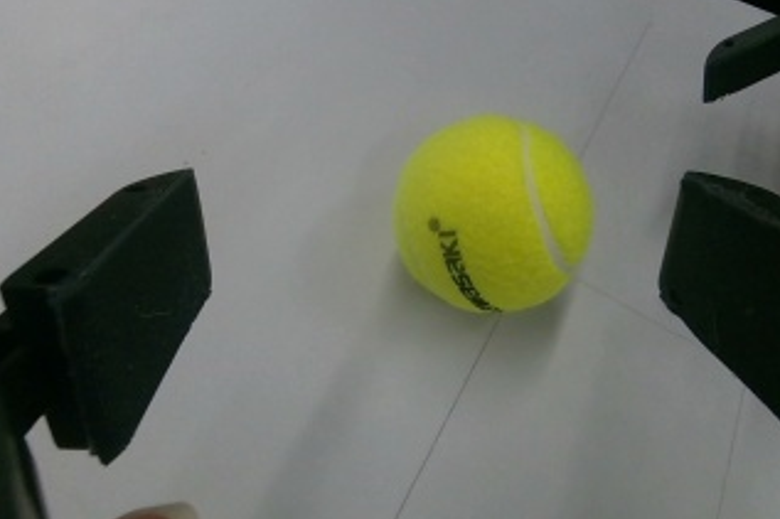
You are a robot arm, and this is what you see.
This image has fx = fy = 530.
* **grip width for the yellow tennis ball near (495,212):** 6cm.
